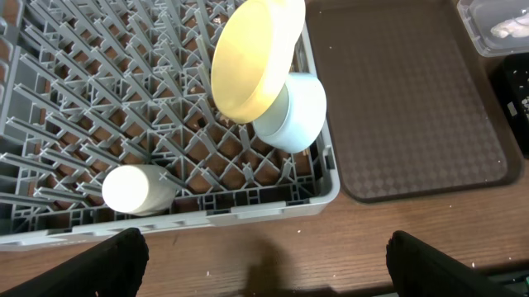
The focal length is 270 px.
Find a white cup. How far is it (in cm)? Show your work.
Pixel: (287, 127)
Edges: (272, 145), (320, 83)
Size in the image = √((320 − 272)² + (145 − 83)²) = 78 px
Real size ≈ 10.3 cm
Distance = focal length × real size ÷ size in the image = 270 × 10.3 ÷ 78 = 35.7 cm
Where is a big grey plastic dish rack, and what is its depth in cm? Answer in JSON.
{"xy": [59, 214], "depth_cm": 40.7}
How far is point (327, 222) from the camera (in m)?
0.41
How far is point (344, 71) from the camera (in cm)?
48.6
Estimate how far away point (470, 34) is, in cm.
50.6
